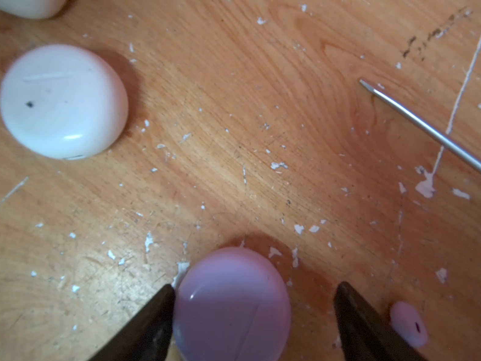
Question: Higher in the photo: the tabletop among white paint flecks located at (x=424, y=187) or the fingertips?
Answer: the tabletop among white paint flecks located at (x=424, y=187)

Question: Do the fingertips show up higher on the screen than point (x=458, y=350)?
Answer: yes

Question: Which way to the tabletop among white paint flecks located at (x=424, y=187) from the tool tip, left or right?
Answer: right

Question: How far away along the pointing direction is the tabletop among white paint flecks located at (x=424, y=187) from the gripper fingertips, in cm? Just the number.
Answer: 3.7

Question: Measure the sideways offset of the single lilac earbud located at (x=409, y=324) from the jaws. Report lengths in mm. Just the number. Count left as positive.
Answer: -72

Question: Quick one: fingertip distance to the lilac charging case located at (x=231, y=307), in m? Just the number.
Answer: 0.016

